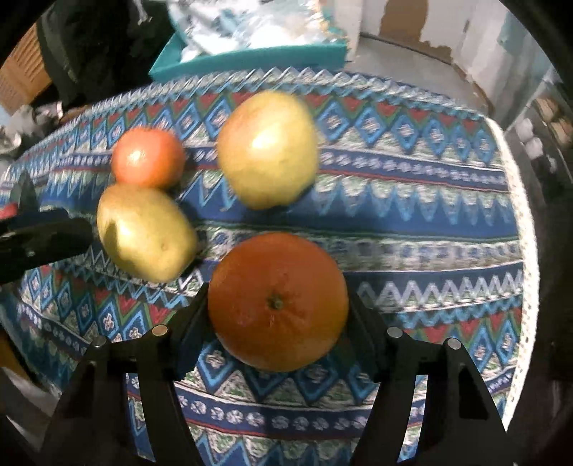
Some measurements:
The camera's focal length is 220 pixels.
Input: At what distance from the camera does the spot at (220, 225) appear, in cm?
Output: 16.8 centimeters
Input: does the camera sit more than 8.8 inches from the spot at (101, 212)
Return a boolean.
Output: false
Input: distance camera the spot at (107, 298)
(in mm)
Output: 150 millimeters
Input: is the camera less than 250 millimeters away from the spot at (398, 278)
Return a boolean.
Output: true
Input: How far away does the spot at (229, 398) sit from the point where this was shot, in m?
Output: 0.118 meters
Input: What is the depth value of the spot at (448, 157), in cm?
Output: 16.1 centimeters
